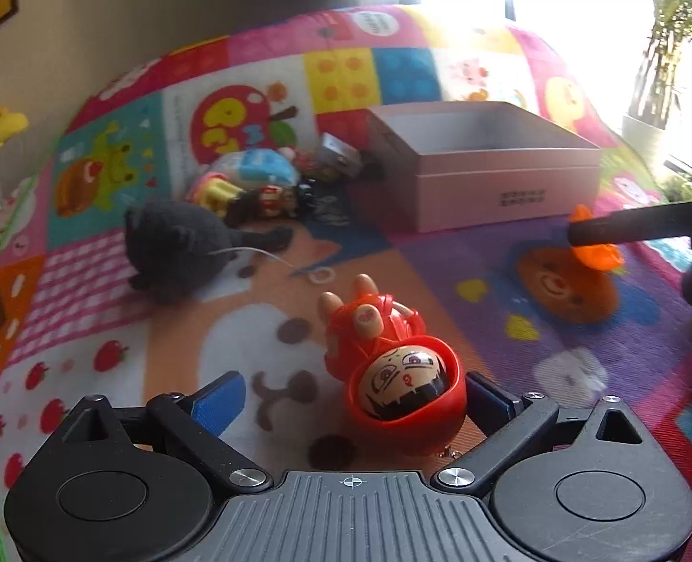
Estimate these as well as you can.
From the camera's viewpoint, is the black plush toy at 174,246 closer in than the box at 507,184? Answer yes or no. yes
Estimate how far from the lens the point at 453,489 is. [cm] 5.7cm.
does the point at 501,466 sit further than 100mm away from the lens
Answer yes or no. no
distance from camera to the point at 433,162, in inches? Estimated at 9.7in.
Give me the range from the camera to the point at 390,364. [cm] Maybe 12.1cm.
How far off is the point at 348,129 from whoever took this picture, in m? That's 0.444m.
